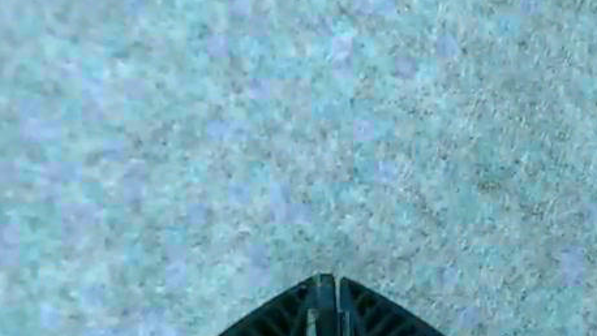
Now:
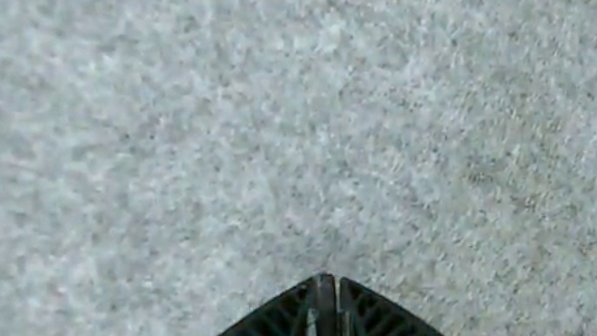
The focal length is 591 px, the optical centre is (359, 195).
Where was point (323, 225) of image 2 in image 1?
[334, 232]
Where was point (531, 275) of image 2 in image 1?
[538, 282]
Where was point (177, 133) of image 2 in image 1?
[190, 139]
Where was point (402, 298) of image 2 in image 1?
[410, 305]
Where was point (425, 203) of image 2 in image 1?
[434, 210]
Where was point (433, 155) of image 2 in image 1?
[442, 162]
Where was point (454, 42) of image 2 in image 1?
[464, 50]
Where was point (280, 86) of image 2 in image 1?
[292, 94]
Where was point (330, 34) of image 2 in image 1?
[342, 42]
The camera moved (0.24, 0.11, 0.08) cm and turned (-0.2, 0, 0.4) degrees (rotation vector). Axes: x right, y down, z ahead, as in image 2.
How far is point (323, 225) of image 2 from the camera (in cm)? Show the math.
Match in image 1: (334, 232)
Lens distortion: small
Without the rotation = (334, 232) rotated by (0.2, 0, -0.4) degrees = (334, 230)
Disparity in x = 334 − 323 = 11 px
Pixels from centre = 334 − 359 = -25 px
Depth = (focal length × move right − pixels from centre × move ahead) / disparity = (591 × 0.24 − (-25) × 0.08) / 11 = (141.84 − (-2)) / 11 = 143.84 / 11 = 13.1 cm
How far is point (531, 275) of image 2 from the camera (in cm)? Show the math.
Match in image 1: (538, 282)
Lens distortion: small
Without the rotation = (538, 282) rotated by (0.2, 0, -0.4) degrees = (539, 279)
Disparity in x = 539 − 531 = 8 px, too small to triangulate
Estimated depth ≈ 15.0 cm
